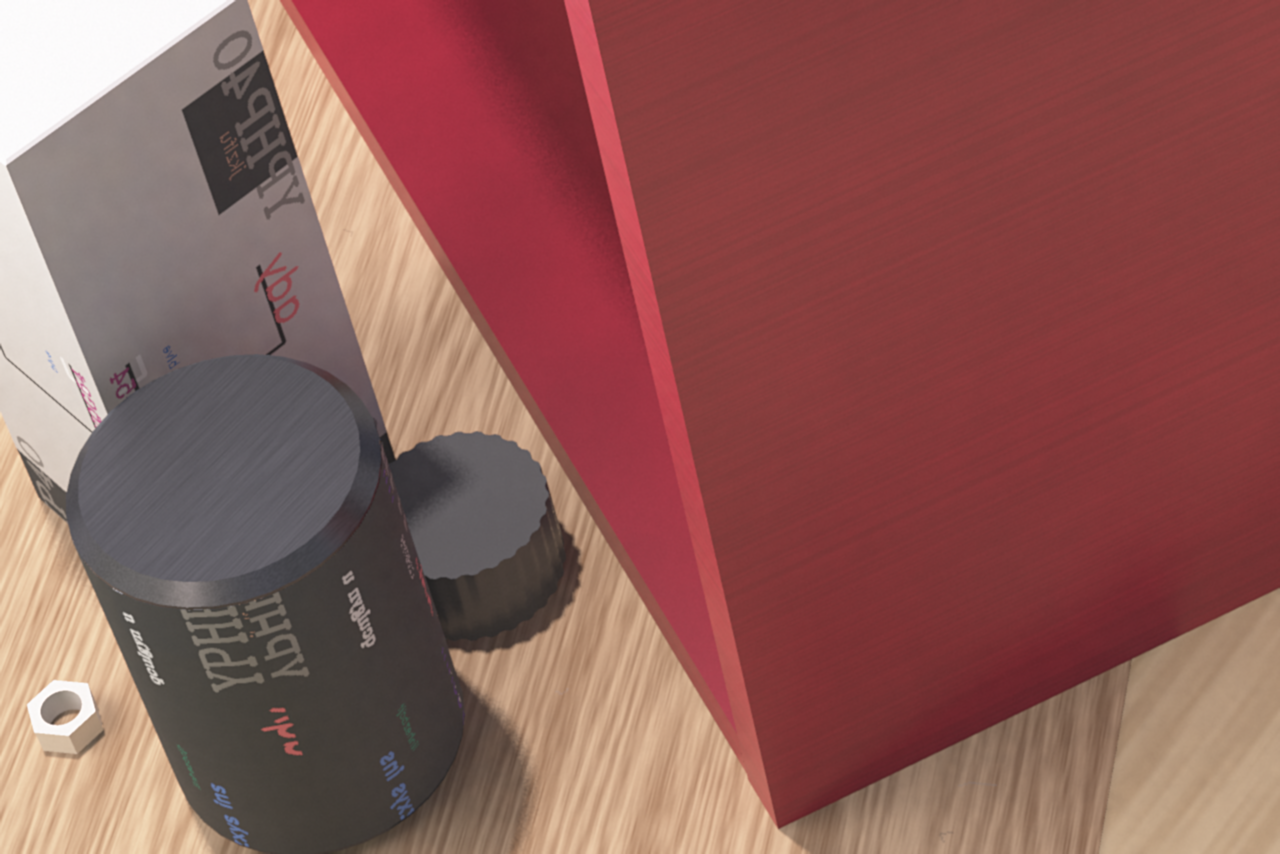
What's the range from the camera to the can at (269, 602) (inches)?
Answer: 33.9
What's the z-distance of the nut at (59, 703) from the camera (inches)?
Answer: 38.5
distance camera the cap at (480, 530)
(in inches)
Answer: 37.9
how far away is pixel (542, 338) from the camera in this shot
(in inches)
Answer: 39.9
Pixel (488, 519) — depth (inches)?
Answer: 38.0
